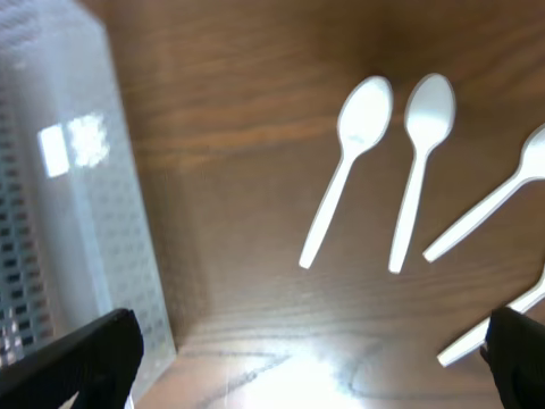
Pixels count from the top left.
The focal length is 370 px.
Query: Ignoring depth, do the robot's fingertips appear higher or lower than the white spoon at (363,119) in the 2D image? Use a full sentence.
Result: The robot's fingertips are lower in the 2D image.
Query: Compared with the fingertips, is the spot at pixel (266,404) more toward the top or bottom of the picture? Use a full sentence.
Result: The spot at pixel (266,404) is nearer the bottom of the picture than the fingertips.
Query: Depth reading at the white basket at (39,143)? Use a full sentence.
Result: From the look of it, the white basket at (39,143) is 0.341 m from the camera.
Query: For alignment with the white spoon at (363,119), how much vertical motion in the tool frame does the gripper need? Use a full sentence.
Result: To bring the jaws onto the white spoon at (363,119) vertically in the wrist view, the gripper should travel 0.007 m up.
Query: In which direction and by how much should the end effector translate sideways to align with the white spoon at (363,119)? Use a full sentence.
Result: The off-center distance of the white spoon at (363,119) from the gripper centerline is 0.045 m to the right.
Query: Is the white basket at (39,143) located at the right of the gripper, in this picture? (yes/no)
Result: No.
